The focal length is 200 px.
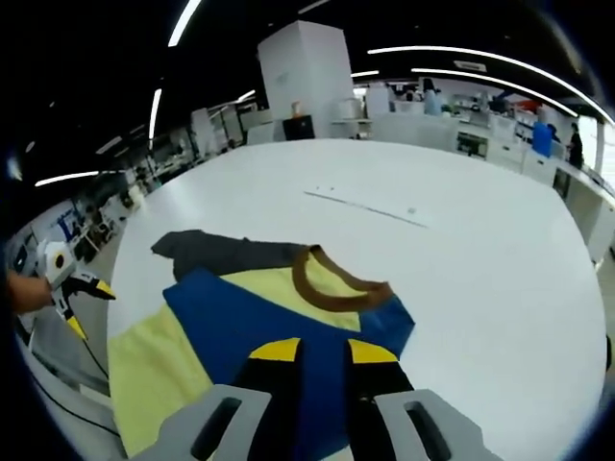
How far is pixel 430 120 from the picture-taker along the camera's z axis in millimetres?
695

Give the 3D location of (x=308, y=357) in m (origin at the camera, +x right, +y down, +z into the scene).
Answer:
(-0.008, 0.104, 0.170)

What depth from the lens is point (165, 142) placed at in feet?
11.781

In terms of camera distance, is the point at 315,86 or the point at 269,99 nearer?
the point at 315,86

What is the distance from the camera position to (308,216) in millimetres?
386

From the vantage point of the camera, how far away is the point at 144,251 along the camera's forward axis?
43.0 centimetres

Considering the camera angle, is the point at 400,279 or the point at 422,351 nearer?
the point at 422,351

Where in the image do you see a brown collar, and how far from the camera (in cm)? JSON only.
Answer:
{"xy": [332, 279], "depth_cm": 24.3}

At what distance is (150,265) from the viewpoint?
14.30 inches

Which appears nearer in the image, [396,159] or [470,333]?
[470,333]

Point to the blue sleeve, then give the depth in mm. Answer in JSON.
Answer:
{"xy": [279, 322], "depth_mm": 208}

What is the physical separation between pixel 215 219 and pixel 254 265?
0.249 m

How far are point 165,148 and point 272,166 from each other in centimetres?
513.9

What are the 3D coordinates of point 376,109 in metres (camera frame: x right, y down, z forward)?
(0.675, -1.559, 1.887)

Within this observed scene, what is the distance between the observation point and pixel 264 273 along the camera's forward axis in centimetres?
27.6

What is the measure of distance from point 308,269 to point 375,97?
2.385m

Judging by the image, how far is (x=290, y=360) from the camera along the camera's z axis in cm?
7.9

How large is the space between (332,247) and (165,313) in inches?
10.73

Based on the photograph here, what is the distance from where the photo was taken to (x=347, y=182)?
48.0 centimetres
